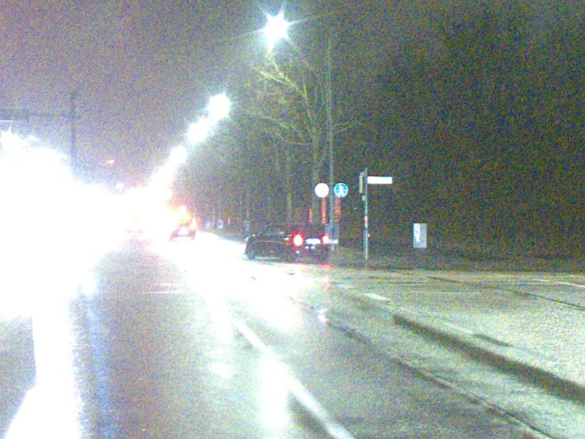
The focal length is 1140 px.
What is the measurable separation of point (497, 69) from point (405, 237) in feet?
47.9

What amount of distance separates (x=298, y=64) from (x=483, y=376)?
1884 inches

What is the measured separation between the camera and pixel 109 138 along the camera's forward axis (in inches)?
1636

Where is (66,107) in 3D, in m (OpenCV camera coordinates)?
(-8.29, -3.92, 41.40)

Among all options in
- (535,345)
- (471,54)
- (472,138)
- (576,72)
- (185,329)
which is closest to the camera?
(535,345)

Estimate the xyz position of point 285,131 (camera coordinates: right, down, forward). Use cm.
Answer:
(-37, -391, 5341)

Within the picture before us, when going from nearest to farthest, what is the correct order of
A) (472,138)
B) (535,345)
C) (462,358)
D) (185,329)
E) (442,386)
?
(442,386)
(462,358)
(535,345)
(185,329)
(472,138)

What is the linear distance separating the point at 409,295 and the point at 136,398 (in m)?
13.3

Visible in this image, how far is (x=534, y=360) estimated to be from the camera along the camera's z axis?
43.8ft

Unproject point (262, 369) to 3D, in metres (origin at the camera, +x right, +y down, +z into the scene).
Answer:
(-0.32, 1.51, 12.05)

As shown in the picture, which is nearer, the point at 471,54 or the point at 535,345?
the point at 535,345

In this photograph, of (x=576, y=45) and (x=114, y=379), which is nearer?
(x=114, y=379)

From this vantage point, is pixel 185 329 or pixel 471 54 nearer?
pixel 185 329

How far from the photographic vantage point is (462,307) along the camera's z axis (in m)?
19.9

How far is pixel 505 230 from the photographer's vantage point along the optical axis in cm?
5583

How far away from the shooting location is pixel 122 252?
41926 mm

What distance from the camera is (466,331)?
1599 cm

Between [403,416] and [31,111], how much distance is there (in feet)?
122

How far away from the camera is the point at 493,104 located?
234 ft

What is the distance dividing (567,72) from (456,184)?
13.9m

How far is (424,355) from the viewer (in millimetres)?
13580

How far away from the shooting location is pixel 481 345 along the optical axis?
48.5ft

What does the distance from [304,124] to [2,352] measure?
4561 cm
